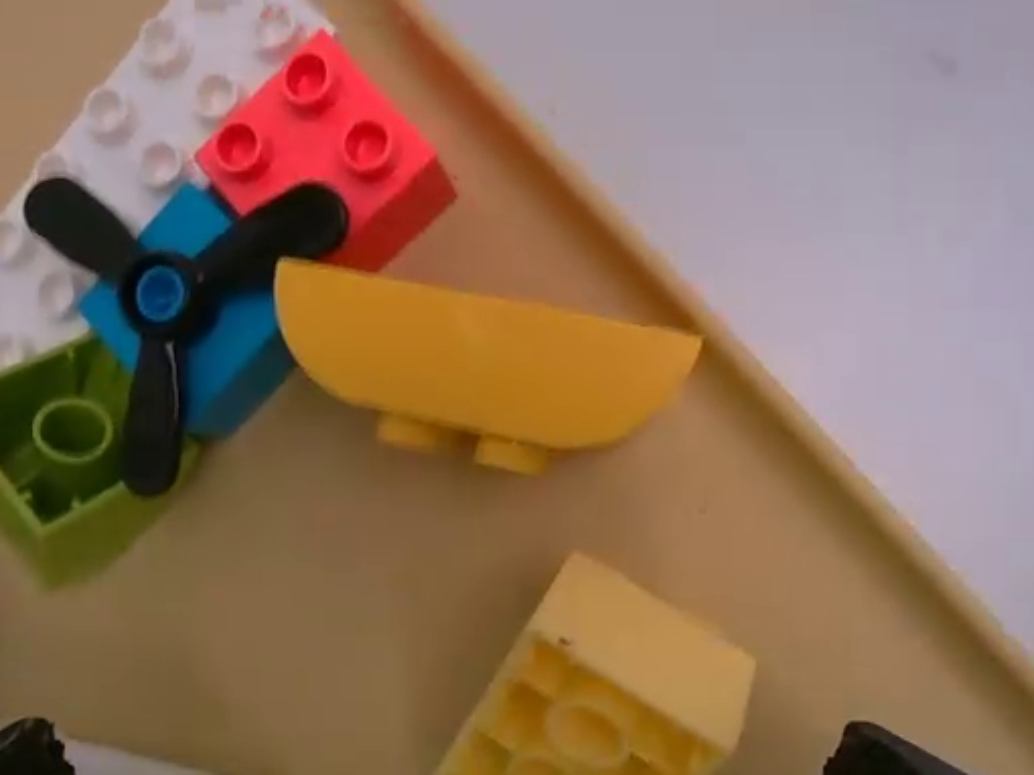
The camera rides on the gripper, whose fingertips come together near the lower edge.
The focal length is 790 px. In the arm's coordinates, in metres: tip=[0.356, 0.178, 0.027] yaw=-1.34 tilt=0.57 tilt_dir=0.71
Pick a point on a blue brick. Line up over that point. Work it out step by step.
Blue brick: at (240, 366)
Going straight down, the gripper lands at: (496, 709)
Offset right in the picture ≈ -0.045 m
Offset up in the picture ≈ 0.057 m
Picture right, in the arm's axes = (cos(yaw), sin(yaw)) = (cos(-1.34), sin(-1.34)) = (0.229, -0.973)
Picture up, in the arm's axes = (-sin(yaw), cos(yaw)) = (0.973, 0.229)
Move = offset right × picture right + offset up × picture up = -0.045 × (0.229, -0.973) + 0.057 × (0.973, 0.229) = (0.045, 0.057) m
Goal = tip + move = (0.356, 0.178) + (0.045, 0.057) = (0.401, 0.235) m
Length of the move = √(0.045² + 0.057²) = 0.073 m
Already lined up (within 0.02 m)? 0.073 ≥ 0.02, so no
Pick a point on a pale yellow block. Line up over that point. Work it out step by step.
Pale yellow block: at (613, 707)
Going straight down, the gripper lands at: (496, 709)
Offset right in the picture ≈ 0.018 m
Offset up in the picture ≈ 0.003 m
Picture right, in the arm's axes = (cos(yaw), sin(yaw)) = (cos(-1.34), sin(-1.34)) = (0.229, -0.973)
Picture up, in the arm's axes = (-sin(yaw), cos(yaw)) = (0.973, 0.229)
Move = offset right × picture right + offset up × picture up = 0.018 × (0.229, -0.973) + 0.003 × (0.973, 0.229) = (0.007, -0.017) m
Goal = tip + move = (0.356, 0.178) + (0.007, -0.017) = (0.363, 0.161) m
Length of the move = √(0.007² + (-0.017)²) = 0.018 m
Already lined up (within 0.02 m)? 0.018 < 0.02, so yes
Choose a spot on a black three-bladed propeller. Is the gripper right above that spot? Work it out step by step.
Black three-bladed propeller: at (171, 295)
Going straight down, the gripper lands at: (496, 709)
Offset right in the picture ≈ -0.055 m
Offset up in the picture ≈ 0.068 m
Picture right, in the arm's axes = (cos(yaw), sin(yaw)) = (cos(-1.34), sin(-1.34)) = (0.229, -0.973)
Picture up, in the arm's axes = (-sin(yaw), cos(yaw)) = (0.973, 0.229)
Move = offset right × picture right + offset up × picture up = -0.055 × (0.229, -0.973) + 0.068 × (0.973, 0.229) = (0.054, 0.069) m
Goal = tip + move = (0.356, 0.178) + (0.054, 0.069) = (0.410, 0.247) m
Length of the move = √(0.054² + 0.069²) = 0.088 m
Lined up (within 0.02 m)? 0.088 ≥ 0.02, so no
